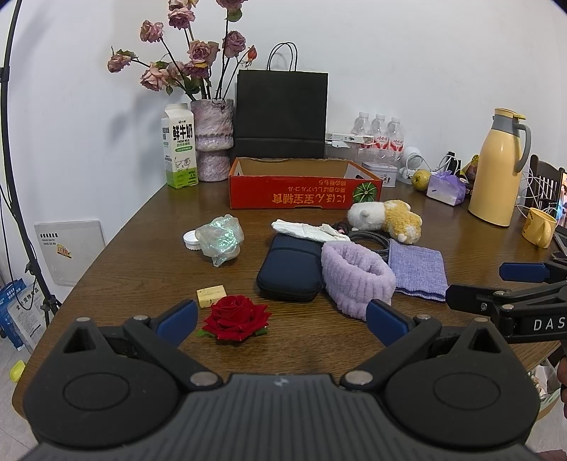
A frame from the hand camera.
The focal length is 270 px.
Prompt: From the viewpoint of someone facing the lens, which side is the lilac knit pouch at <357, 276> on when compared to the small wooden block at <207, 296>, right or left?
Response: left

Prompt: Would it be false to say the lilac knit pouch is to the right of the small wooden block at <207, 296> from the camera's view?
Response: no

